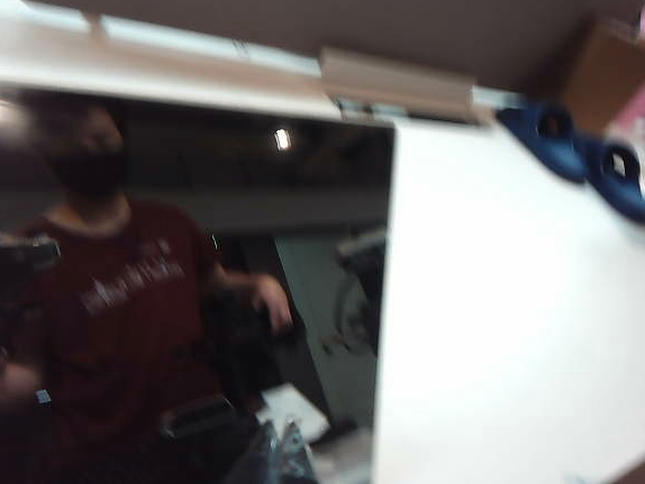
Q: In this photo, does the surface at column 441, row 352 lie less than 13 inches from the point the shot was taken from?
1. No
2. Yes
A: 1
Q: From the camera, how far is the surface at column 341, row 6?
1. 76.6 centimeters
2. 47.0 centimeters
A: 1
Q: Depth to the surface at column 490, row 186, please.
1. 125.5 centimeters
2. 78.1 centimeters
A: 2
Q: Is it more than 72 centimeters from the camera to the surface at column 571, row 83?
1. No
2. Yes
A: 2
